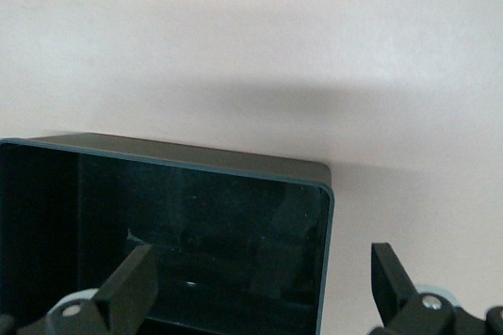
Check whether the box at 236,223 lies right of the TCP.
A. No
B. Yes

A

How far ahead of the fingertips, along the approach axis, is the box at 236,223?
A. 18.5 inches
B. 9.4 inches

B

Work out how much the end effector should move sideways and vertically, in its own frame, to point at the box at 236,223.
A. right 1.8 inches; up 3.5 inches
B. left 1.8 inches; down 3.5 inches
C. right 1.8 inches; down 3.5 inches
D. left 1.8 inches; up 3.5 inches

B

